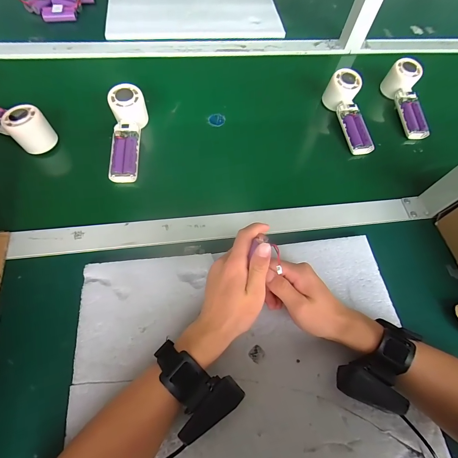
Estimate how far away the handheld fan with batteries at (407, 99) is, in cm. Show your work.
Opposite edges: (402, 57), (411, 139)
True span ≈ 16.5 cm
Apparent span = √((411 - 402)² + (139 - 57)²) = 82 px
Focal length ≈ 270 px
Depth = focal length × true span / apparent span = 270 × 16.5 / 82 = 54.3 cm
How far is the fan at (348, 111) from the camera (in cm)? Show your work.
Opposite edges: (339, 69), (356, 155)
True span ≈ 16.3 cm
Apparent span = √((356 - 339)² + (155 - 69)²) = 88 px
Depth = focal length × true span / apparent span = 270 × 16.3 / 88 = 50.0 cm
